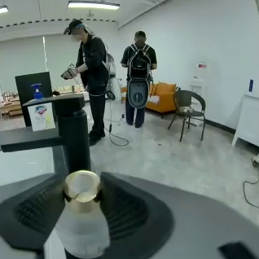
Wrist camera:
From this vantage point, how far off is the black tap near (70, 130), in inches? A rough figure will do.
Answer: ~7 in.
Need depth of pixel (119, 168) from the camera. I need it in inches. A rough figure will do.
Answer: ~53 in.
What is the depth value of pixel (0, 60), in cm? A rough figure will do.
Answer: ~196 cm.
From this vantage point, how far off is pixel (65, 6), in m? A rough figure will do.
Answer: ~1.83 m.
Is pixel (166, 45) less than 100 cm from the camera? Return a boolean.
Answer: False
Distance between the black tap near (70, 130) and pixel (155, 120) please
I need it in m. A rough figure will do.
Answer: ~2.52 m.
